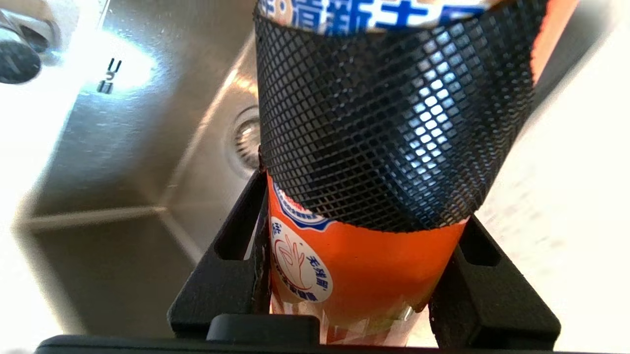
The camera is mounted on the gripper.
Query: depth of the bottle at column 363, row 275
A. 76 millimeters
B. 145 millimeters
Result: A
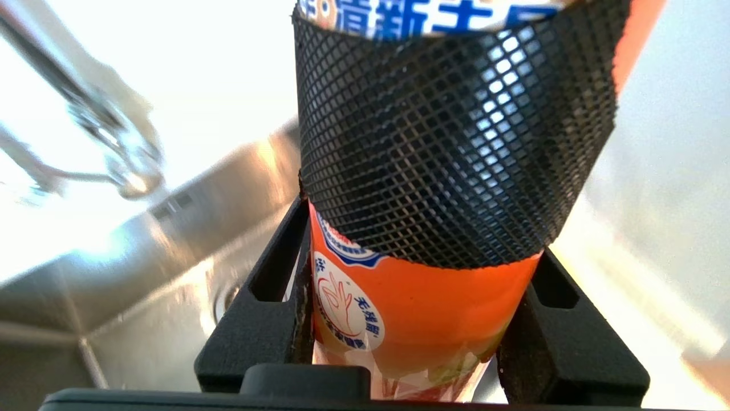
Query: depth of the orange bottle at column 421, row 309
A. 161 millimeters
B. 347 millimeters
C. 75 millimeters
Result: C
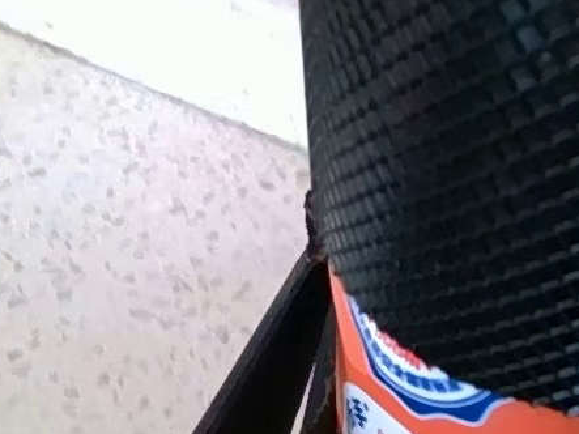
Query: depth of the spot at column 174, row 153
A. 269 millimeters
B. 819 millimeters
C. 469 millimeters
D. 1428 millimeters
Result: A
